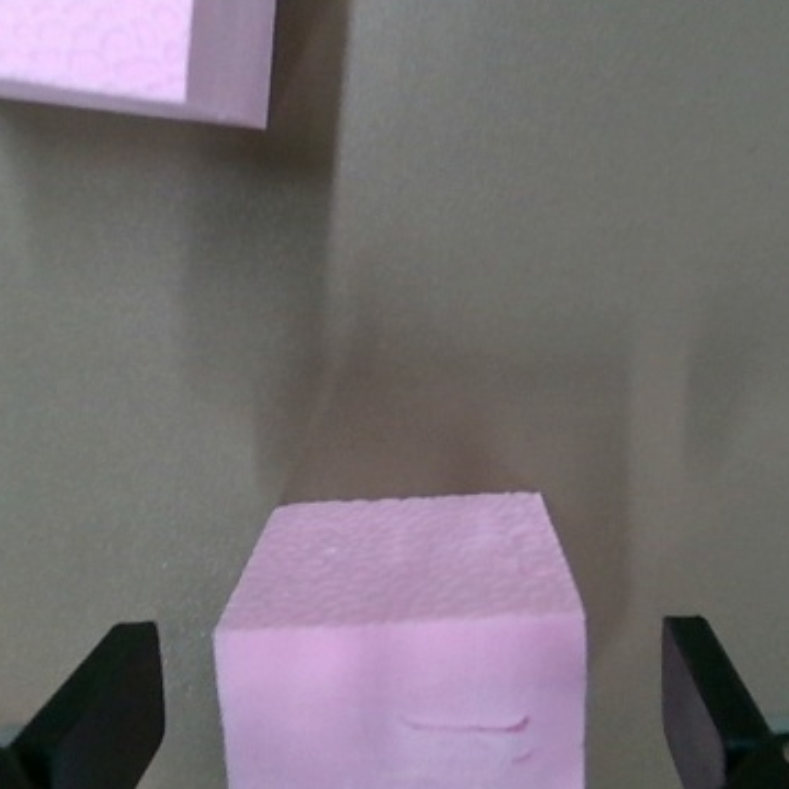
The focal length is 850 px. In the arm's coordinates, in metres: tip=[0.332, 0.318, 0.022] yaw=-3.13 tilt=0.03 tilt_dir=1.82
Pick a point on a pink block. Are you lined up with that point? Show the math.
Pink block: at (403, 673)
Where the gripper would land: (412, 633)
Offset right in the image ~ 0.001 m
Offset up in the image ~ 0.016 m (as if seen from straight overhead; perspective puts the point's pixel below the landing spot)
Image right, in the arm's axes = (cos(yaw), sin(yaw)) = (cos(-3.13), sin(-3.13)) = (-1.000, -0.012)
Image up, in the arm's axes = (-sin(yaw), cos(yaw)) = (0.012, -1.000)
Move = offset right * image right + offset up * image up = 0.001 * (-1.000, -0.012) + 0.016 * (0.012, -1.000) = (-0.001, -0.016) m
Target = tip + move = (0.332, 0.318) + (-0.001, -0.016) = (0.331, 0.302) m
Length of the move = sqrt((-0.001)**2 + (-0.016)**2) = 0.016 m
Lined up (within 0.02 m)? 0.016 < 0.02, so yes
